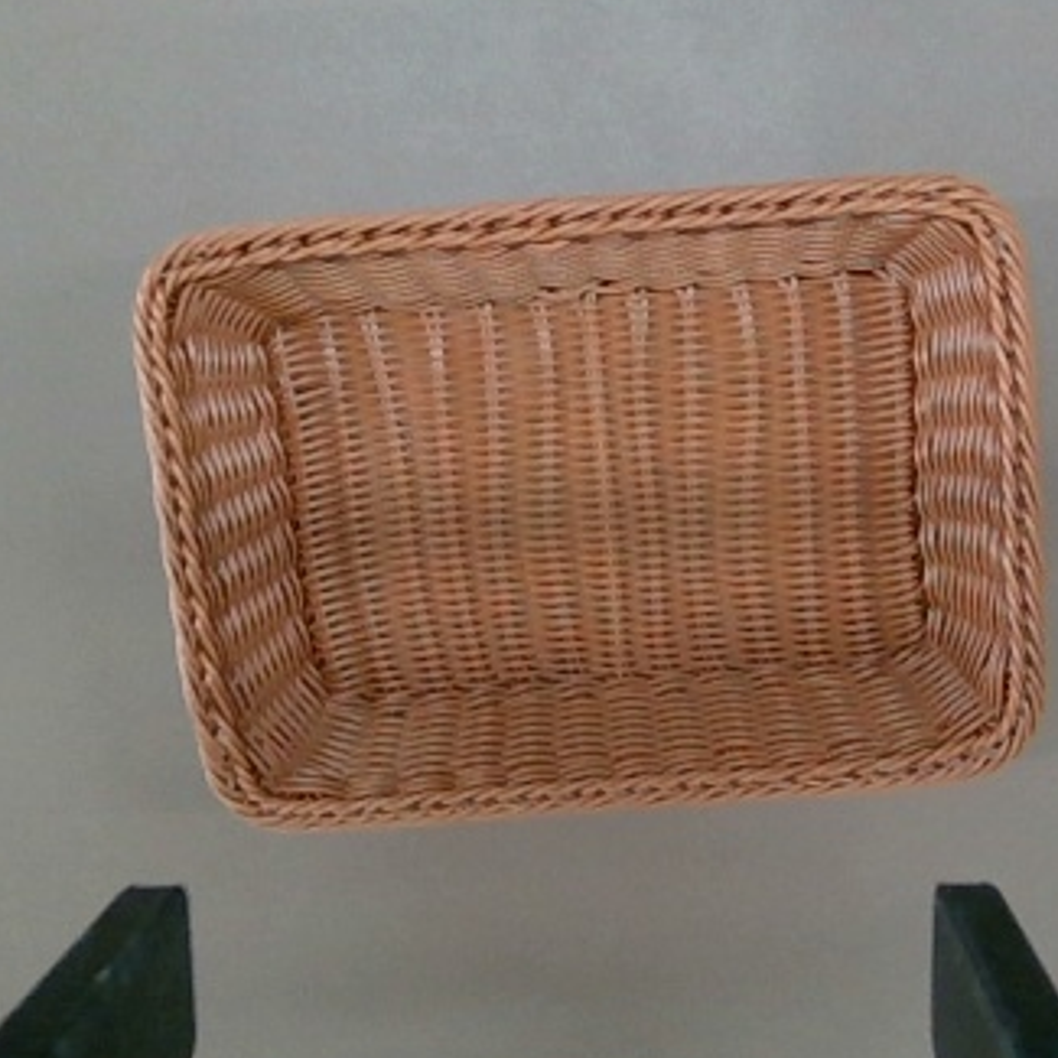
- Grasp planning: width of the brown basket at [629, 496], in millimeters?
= 239
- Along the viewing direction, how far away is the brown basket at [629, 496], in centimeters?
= 54.9
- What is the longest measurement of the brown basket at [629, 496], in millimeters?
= 340
